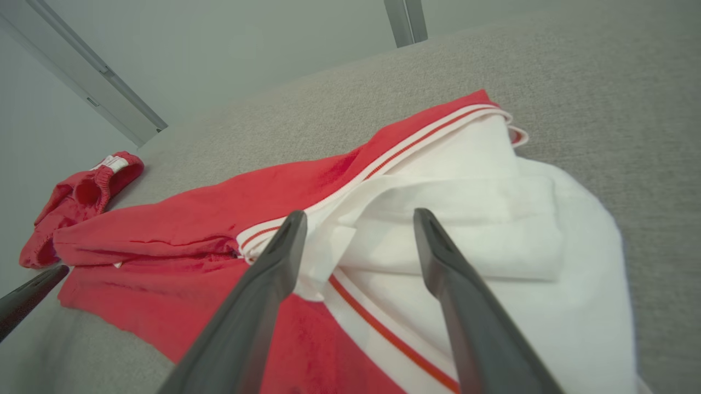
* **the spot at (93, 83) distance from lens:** 884 mm
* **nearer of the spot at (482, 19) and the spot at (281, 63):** the spot at (482, 19)
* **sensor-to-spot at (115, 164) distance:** 351 mm
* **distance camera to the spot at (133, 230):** 223 mm
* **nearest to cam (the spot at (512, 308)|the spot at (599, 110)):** the spot at (512, 308)
